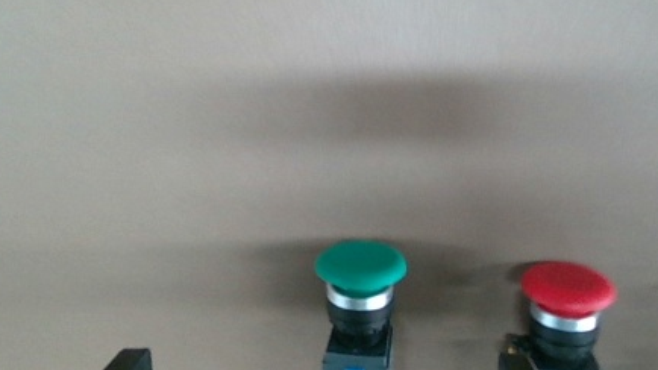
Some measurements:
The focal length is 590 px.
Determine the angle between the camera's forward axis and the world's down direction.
16°
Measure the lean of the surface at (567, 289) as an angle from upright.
15°
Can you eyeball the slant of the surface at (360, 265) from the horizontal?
77°
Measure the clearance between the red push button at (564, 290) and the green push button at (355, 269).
5.1 cm
